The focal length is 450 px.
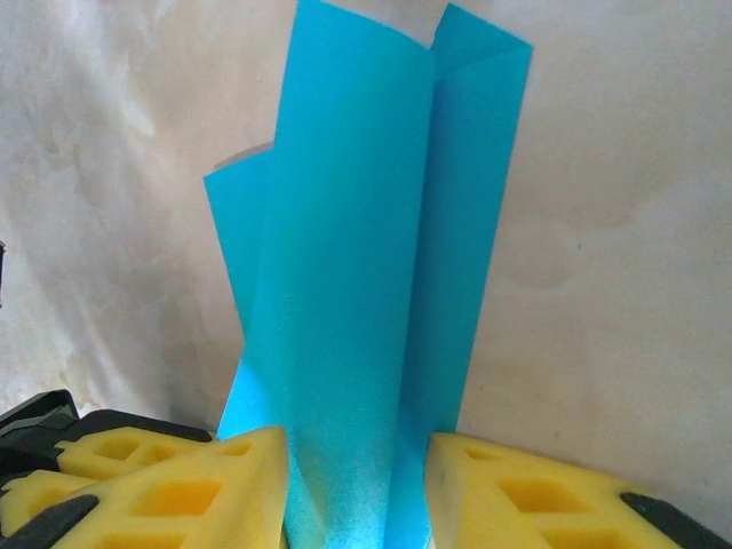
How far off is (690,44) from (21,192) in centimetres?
24.7

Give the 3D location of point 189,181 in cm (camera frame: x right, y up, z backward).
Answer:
(-4.8, 2.7, -12.2)

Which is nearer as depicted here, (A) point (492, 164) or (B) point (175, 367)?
(A) point (492, 164)

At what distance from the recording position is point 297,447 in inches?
3.57

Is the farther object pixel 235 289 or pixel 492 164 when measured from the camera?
pixel 235 289

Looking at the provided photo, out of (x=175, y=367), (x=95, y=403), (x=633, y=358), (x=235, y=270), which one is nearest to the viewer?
(x=633, y=358)

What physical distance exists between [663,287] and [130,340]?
0.167 m

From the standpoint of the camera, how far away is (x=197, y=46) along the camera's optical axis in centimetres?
10.8

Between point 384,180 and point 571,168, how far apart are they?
0.028 m

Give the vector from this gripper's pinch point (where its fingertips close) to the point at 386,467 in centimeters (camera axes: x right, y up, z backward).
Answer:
(0.3, -0.1, 0.6)

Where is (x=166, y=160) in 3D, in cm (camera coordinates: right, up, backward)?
(-5.7, 3.4, -12.7)

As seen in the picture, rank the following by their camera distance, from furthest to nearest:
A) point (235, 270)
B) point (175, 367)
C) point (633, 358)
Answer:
point (175, 367) → point (235, 270) → point (633, 358)

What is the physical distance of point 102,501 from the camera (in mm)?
63

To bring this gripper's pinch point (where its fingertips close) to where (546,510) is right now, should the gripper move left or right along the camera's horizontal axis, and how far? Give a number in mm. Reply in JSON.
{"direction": "right", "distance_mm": 28}

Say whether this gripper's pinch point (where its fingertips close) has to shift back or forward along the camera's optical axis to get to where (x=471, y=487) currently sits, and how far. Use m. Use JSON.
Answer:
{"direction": "back", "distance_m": 0.024}

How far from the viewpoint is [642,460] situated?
0.221 ft

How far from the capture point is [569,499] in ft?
0.225

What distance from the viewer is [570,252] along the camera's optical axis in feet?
0.221

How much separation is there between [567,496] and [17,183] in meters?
0.245

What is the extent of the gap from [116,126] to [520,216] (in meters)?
0.130

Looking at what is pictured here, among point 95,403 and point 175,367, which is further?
point 95,403

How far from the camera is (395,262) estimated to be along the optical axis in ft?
0.253

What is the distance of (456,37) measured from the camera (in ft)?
0.231

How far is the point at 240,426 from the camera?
10.6cm

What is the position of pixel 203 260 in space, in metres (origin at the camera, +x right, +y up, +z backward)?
(-0.046, 0.005, -0.126)

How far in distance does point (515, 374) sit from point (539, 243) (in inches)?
0.91

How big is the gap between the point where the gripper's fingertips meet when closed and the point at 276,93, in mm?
78
